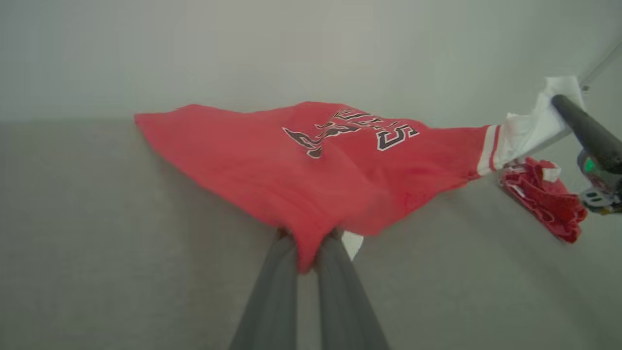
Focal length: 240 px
Out of the point at <427, 249> and the point at <123, 41>, closest to the camera is the point at <427, 249>.
The distance separating the point at <119, 52> and the point at <173, 302> is roughly 39.2 centimetres.
From the viewpoint of this photo, the point at <258, 21> is 37.1 centimetres away.
Taking depth into account, the point at <470, 328> and the point at <223, 335> are 21.7 centimetres apart.
